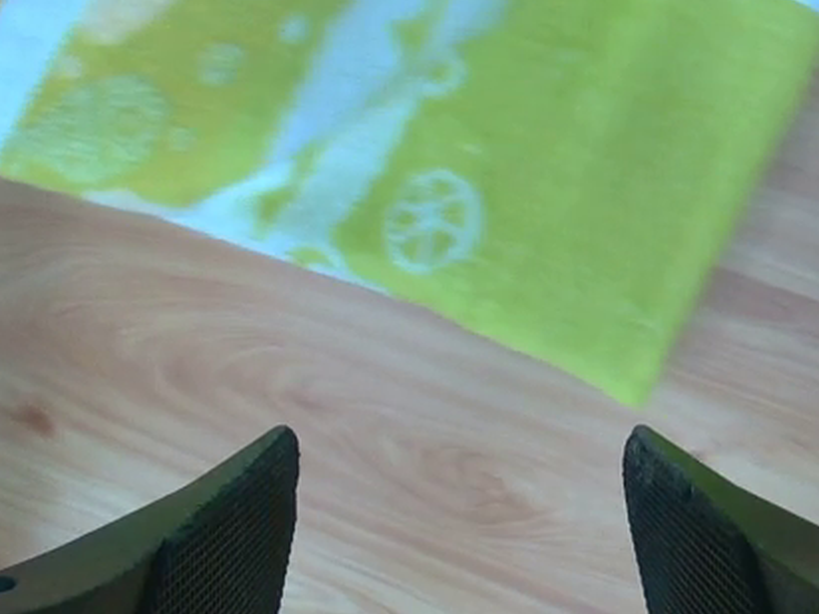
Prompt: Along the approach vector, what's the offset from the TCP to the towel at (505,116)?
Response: approximately 11.6 cm

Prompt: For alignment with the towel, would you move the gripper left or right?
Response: right

